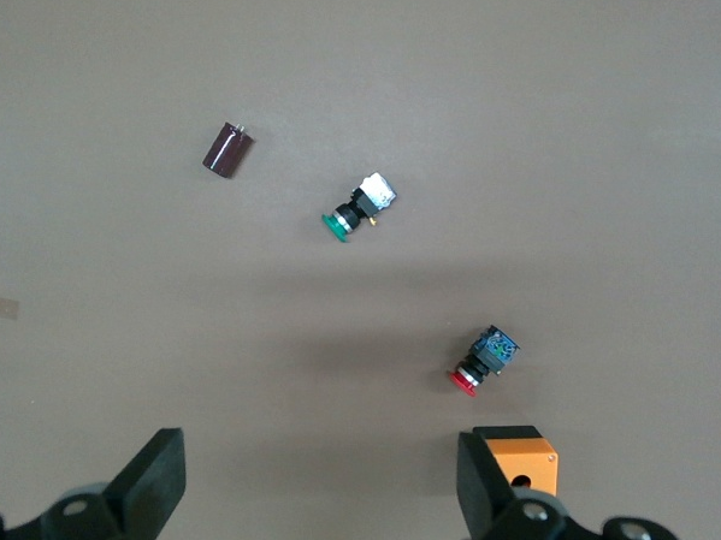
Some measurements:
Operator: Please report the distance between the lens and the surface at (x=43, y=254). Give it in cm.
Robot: Around 52.0 centimetres.
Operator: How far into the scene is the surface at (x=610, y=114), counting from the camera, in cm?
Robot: 50.5 centimetres or so.
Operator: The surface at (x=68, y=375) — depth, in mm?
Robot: 542 millimetres or so.
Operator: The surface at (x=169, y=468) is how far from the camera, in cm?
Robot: Depth: 13.7 centimetres.
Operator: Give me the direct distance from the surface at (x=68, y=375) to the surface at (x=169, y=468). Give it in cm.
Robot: ~50.1 centimetres
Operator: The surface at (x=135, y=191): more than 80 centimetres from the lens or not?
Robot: no
